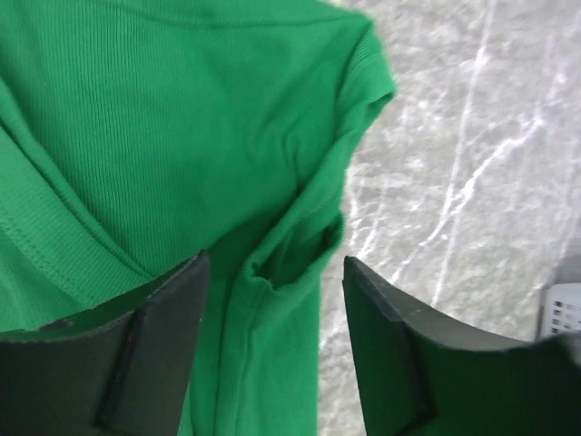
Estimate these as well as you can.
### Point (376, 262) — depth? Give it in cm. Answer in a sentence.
It's roughly 27.7 cm from the lens.

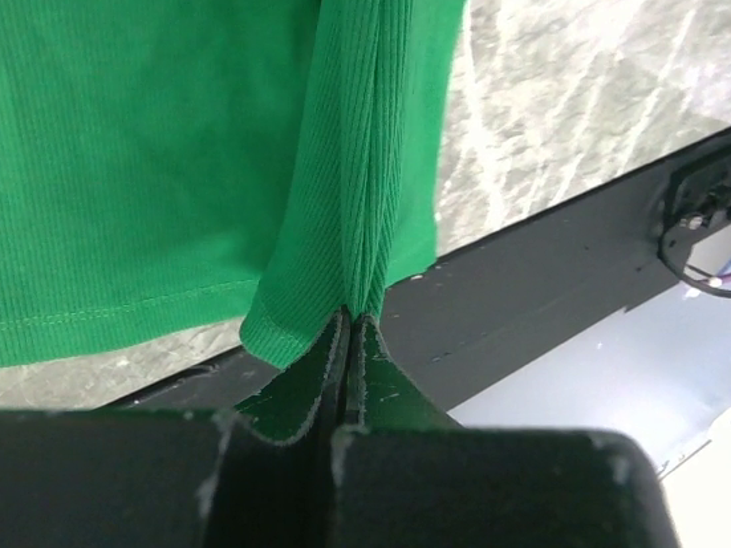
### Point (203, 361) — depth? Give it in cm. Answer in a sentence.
It's roughly 22.5 cm from the lens.

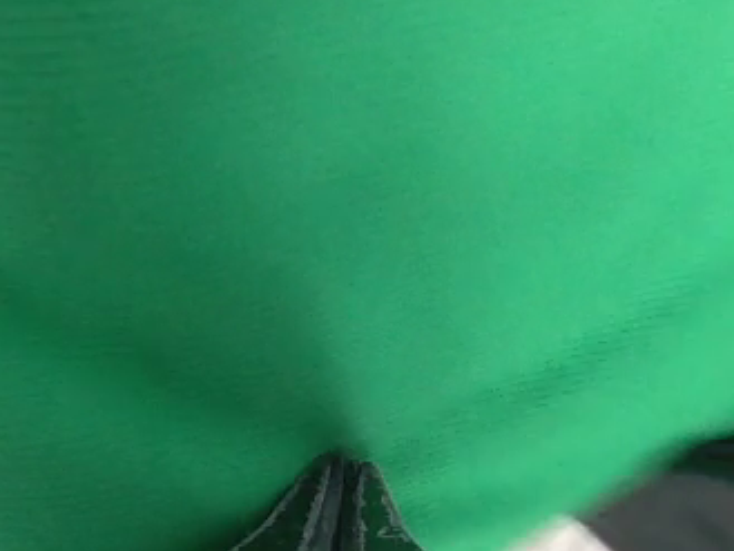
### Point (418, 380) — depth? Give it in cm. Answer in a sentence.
It's roughly 14.9 cm from the lens.

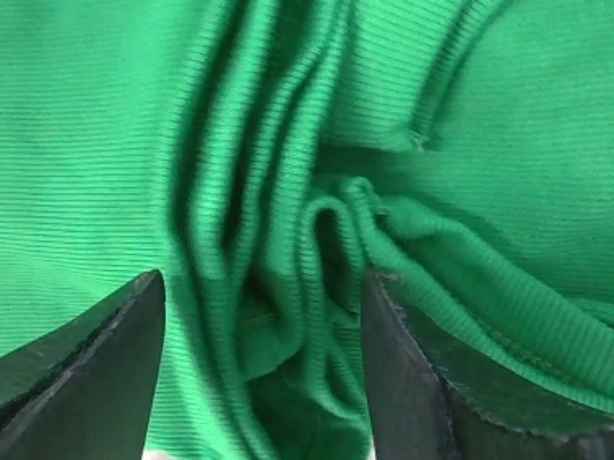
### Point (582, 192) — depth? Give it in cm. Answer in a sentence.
It's roughly 14.0 cm from the lens.

